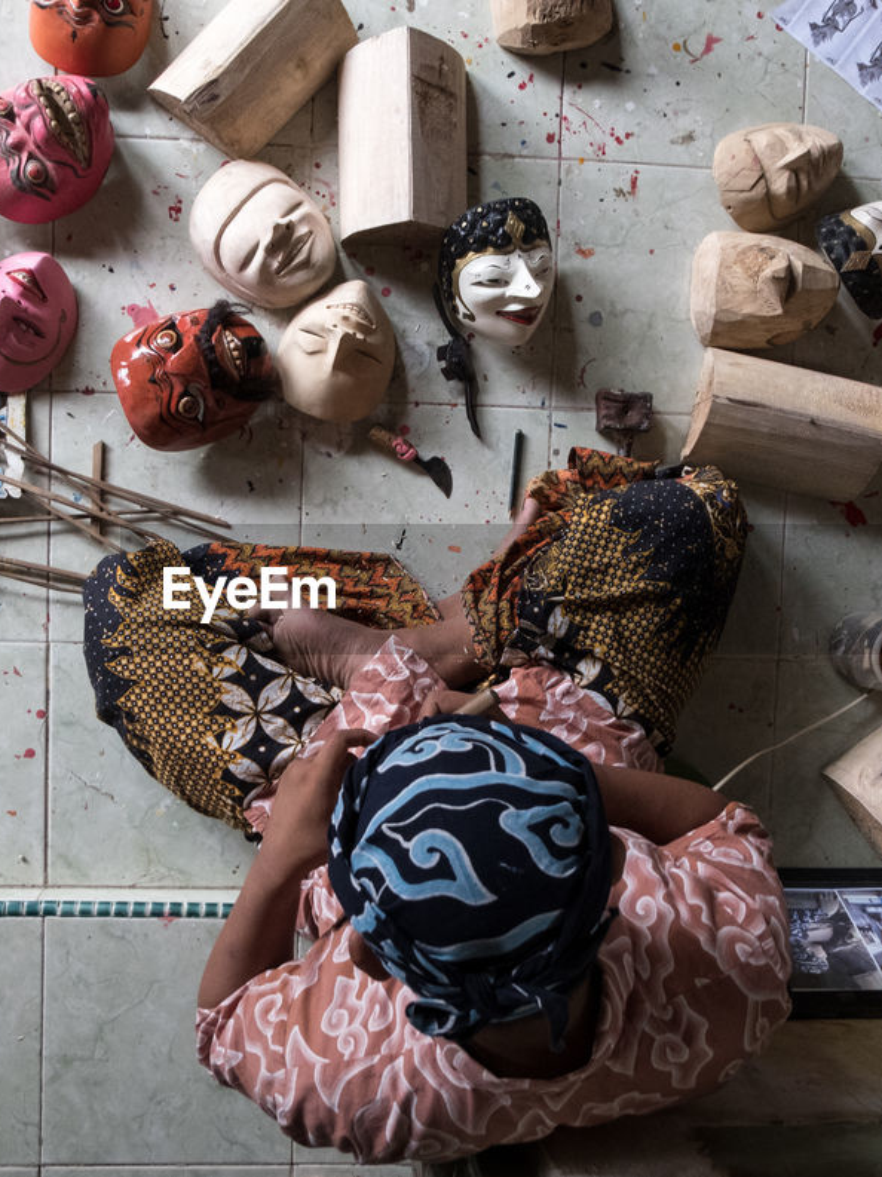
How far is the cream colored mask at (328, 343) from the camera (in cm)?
219.9
